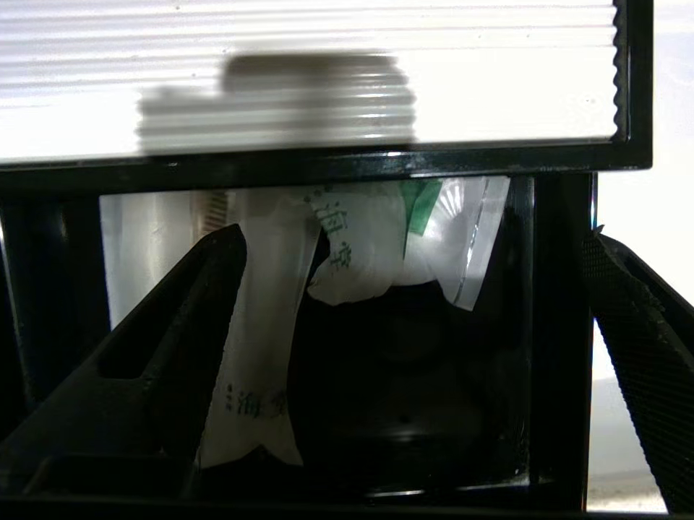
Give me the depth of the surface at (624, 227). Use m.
0.316 meters
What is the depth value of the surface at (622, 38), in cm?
11.6 centimeters
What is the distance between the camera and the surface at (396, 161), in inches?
4.8 inches
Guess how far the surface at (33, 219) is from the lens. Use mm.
178 millimeters
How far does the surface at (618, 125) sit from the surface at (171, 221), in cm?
14.0 centimeters
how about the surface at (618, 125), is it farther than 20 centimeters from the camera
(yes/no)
No
